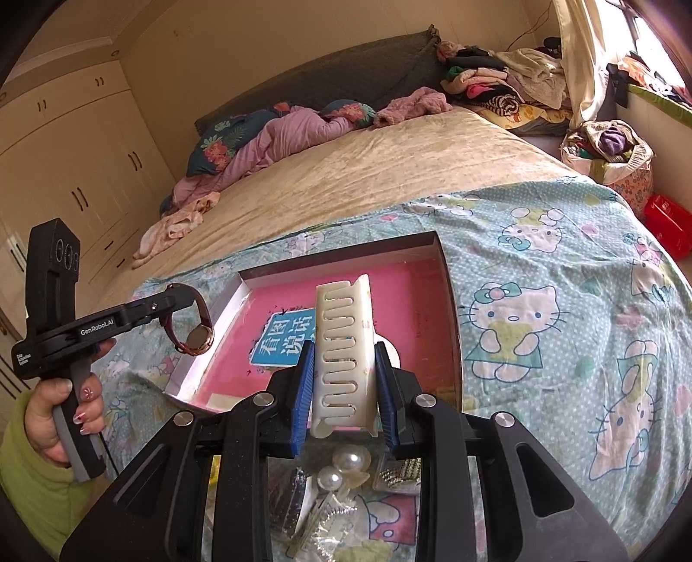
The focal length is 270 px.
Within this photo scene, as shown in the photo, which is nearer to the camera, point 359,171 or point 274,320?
point 274,320

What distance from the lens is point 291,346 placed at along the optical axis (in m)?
0.278

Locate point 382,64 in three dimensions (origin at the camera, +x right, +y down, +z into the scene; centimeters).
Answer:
(27.5, -154.2, 137.6)

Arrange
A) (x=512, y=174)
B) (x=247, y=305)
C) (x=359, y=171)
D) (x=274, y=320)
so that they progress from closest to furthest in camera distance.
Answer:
1. (x=274, y=320)
2. (x=247, y=305)
3. (x=512, y=174)
4. (x=359, y=171)

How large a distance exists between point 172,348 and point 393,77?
6.480 ft

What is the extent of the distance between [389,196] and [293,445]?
0.512 m

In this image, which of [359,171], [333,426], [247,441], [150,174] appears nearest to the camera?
[247,441]

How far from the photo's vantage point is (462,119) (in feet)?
2.811

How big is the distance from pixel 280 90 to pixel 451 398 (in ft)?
7.204

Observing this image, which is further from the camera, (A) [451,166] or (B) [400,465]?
(A) [451,166]

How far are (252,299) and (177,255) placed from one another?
56.8 centimetres

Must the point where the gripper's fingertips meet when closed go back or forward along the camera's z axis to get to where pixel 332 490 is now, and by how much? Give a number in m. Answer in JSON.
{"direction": "forward", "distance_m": 0.020}

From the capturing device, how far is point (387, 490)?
0.139 m

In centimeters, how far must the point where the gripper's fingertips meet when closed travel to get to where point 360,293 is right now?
3.4

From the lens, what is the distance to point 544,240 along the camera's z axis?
265 millimetres

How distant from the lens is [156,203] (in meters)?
2.149

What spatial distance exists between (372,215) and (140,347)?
0.524m

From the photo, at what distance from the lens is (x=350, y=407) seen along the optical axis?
9.8 centimetres

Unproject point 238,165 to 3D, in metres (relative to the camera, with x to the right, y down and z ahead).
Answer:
(-0.613, -0.686, 1.349)

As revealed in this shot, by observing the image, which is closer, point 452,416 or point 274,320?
point 452,416

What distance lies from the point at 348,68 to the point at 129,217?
2.267 meters

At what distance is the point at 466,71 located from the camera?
1018mm

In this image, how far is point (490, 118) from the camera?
3.498 feet

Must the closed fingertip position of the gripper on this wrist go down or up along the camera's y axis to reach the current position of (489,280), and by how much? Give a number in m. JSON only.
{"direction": "up", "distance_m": 0.040}

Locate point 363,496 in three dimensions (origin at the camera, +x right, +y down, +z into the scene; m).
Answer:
(0.015, 0.159, 0.152)

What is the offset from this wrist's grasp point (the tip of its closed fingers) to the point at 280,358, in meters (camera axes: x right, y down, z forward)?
(-0.070, 0.043, 0.143)

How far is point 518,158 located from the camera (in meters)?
0.470
